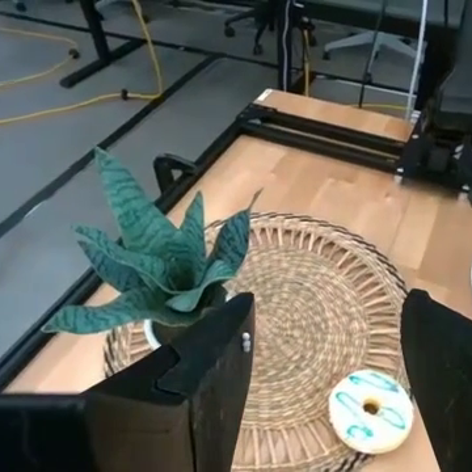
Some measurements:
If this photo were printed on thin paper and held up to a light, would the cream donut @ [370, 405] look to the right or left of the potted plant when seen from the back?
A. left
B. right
A
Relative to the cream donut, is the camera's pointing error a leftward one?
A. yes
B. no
A
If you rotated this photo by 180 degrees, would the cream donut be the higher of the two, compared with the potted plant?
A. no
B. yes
B
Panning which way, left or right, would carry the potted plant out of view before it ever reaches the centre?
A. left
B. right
B
